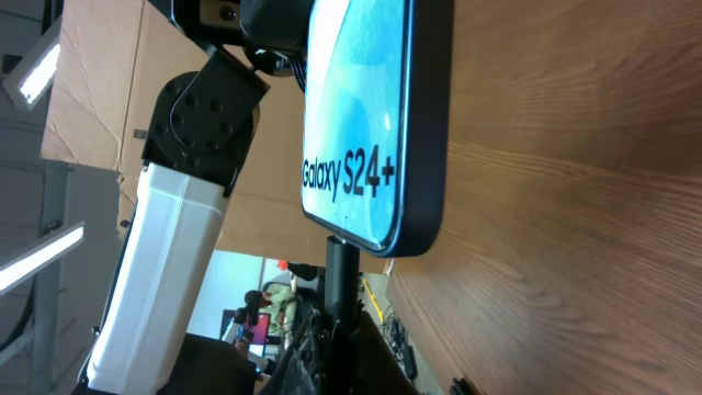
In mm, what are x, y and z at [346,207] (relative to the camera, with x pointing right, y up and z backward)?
(0, -3, -76)

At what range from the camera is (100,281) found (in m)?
3.381

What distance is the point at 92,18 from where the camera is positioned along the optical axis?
0.706 meters

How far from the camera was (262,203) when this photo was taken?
0.866 meters

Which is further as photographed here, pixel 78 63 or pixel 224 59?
pixel 78 63

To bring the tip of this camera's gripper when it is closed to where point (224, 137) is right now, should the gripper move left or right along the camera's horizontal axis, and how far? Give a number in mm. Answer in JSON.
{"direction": "left", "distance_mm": 76}

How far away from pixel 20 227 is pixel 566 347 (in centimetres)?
406.0

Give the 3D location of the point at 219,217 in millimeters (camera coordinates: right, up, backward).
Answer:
(-89, -15, -246)

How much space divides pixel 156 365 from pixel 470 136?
0.610 meters

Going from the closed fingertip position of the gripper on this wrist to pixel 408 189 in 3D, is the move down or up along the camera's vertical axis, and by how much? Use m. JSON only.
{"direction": "up", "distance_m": 0.036}

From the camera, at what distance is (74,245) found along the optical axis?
2.989 m

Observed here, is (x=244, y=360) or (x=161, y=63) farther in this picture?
(x=161, y=63)

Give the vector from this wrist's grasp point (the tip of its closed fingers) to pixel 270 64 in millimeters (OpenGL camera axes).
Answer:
(-48, 116, -124)

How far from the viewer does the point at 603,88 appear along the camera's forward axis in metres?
0.411

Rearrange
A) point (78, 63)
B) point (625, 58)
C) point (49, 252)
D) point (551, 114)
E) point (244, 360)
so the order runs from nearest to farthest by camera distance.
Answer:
point (244, 360)
point (625, 58)
point (551, 114)
point (78, 63)
point (49, 252)

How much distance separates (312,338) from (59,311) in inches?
175.05

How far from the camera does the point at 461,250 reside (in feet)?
2.103

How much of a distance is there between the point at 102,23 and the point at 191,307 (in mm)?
722

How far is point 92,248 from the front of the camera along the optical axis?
10.848 ft

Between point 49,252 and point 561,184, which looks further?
point 49,252

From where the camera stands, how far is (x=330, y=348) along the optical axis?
0.071 meters

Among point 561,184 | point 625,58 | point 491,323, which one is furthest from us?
point 491,323

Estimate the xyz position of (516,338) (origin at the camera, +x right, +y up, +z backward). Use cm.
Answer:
(22.6, -19.2, -47.6)

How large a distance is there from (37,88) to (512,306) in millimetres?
3207

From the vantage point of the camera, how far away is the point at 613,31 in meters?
0.412

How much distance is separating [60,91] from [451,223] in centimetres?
83.1

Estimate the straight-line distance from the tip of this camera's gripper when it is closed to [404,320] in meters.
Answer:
0.768
